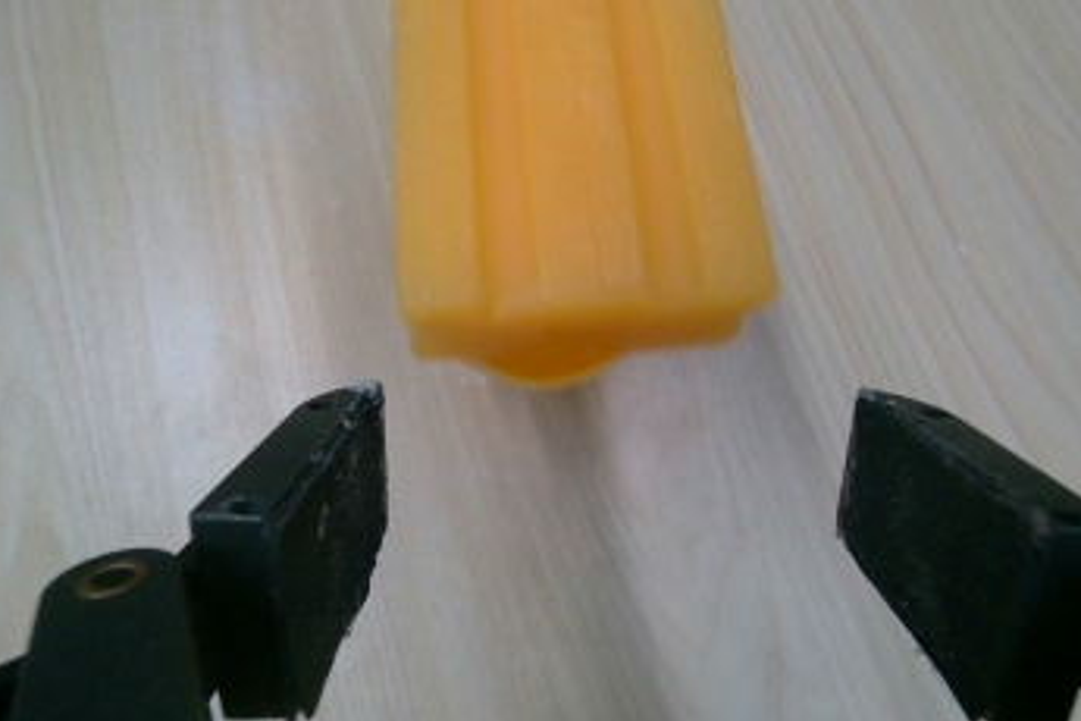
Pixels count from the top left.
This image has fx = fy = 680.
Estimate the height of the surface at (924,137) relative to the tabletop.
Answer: 0 millimeters
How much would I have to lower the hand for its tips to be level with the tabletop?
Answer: 92 millimeters
